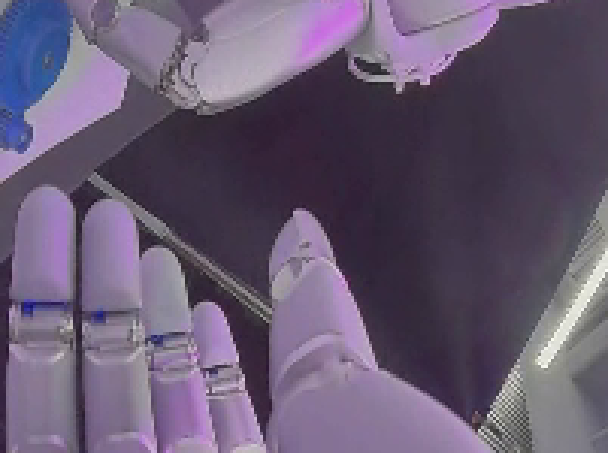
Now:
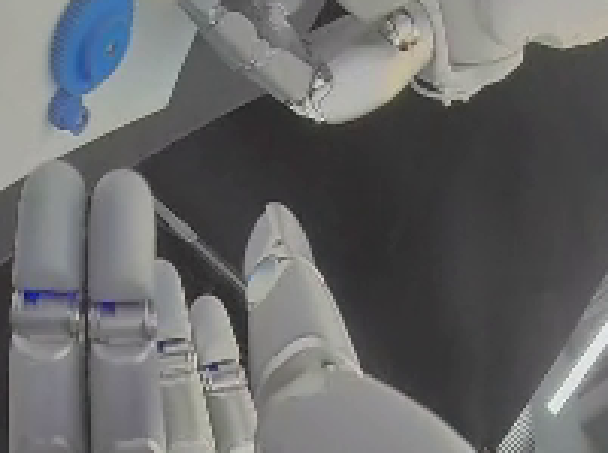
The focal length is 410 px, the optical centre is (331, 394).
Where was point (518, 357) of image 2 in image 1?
[504, 318]
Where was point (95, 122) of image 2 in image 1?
[41, 136]
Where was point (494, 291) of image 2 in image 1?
[475, 253]
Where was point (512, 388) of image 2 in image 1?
[500, 346]
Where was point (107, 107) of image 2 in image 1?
[52, 118]
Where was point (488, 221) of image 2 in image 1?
[465, 184]
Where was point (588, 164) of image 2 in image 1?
[563, 117]
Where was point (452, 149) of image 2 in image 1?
[423, 114]
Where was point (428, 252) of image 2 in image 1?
[405, 220]
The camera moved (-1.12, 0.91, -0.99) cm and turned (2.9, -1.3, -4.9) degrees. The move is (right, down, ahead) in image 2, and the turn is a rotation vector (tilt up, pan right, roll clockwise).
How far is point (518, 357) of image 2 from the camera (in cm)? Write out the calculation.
Match in image 1: (504, 318)
Lens distortion: too large to triangulate
Depth ~ 103.7 cm
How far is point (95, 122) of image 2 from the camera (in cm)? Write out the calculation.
Match in image 1: (41, 136)
Lens distortion: too large to triangulate
Depth ~ 25.9 cm
